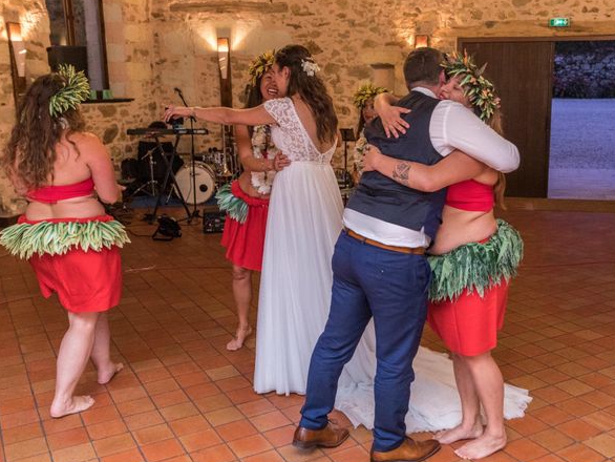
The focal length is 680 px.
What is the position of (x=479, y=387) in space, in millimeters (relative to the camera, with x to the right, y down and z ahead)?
(680, 622, 2711)

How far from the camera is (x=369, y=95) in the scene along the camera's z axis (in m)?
4.69

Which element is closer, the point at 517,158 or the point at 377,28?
the point at 517,158

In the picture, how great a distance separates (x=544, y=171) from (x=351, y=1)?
11.9 feet

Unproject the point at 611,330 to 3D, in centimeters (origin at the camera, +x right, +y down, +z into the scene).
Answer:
(187, 61, 422)

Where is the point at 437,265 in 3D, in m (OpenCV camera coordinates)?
(0.49, 0.13, 2.59)

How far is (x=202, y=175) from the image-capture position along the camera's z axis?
8.87m

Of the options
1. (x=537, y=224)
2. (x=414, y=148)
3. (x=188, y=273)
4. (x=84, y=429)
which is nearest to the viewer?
(x=414, y=148)

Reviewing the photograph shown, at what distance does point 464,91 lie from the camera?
250cm

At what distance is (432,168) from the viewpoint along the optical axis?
2.37 meters

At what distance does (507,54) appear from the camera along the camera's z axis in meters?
9.35

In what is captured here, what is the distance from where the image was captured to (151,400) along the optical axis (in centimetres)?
335

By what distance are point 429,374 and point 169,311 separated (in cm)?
205

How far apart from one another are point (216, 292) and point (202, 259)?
3.58 ft

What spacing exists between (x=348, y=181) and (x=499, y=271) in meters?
5.23

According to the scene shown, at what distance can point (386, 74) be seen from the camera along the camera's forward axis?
32.1 ft

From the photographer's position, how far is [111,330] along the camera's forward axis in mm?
4392

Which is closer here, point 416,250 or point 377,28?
point 416,250

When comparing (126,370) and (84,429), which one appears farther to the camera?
(126,370)

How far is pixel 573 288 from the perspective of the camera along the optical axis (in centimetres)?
516

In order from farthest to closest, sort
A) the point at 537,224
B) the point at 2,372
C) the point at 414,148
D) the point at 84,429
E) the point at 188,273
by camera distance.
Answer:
the point at 537,224
the point at 188,273
the point at 2,372
the point at 84,429
the point at 414,148

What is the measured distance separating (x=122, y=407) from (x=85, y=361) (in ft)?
0.95

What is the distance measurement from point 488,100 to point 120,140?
8051mm
